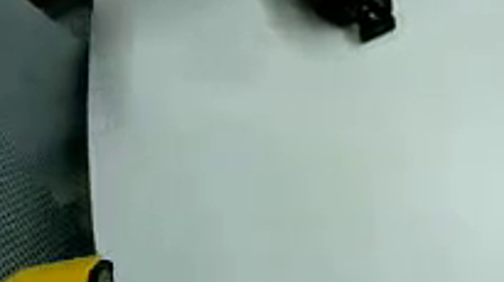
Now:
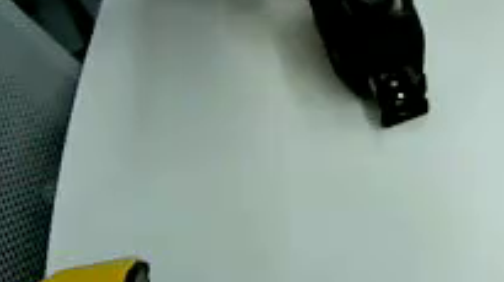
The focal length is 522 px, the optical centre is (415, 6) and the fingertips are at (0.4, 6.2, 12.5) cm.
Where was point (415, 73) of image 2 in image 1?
out of view
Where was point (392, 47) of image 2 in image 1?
out of view
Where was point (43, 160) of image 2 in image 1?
[71, 142]
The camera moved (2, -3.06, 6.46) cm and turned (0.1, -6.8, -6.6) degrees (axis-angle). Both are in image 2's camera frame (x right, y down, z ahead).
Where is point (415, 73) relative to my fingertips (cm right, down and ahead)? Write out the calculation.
In image 1: out of view, so can't triangulate
Depth by eye: about 25.4 cm
Right of the camera = (x - centre x) * depth / focal length = (415 - 415) * 25.4 / 522 = 0.0 cm
Down from the camera = (y - centre y) * depth / focal length = (73 - 6) * 25.4 / 522 = 3.3 cm
Offset = (right, down, depth) - fingertips = (0.0, 3.3, 25.4) - (0.4, 6.2, 12.5) = (-0.4, -2.9, 12.9) cm
Would the fingertips close on that exact spot? no
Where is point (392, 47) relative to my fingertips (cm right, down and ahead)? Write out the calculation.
In image 1: out of view, so can't triangulate
Depth by eye: about 25.0 cm
Right of the camera = (x - centre x) * depth / focal length = (392 - 415) * 25.0 / 522 = -1.1 cm
Down from the camera = (y - centre y) * depth / focal length = (47 - 6) * 25.0 / 522 = 2.0 cm
Offset = (right, down, depth) - fingertips = (-1.1, 2.0, 25.0) - (0.4, 6.2, 12.5) = (-1.5, -4.2, 12.5) cm
Would the fingertips close on that exact spot? no
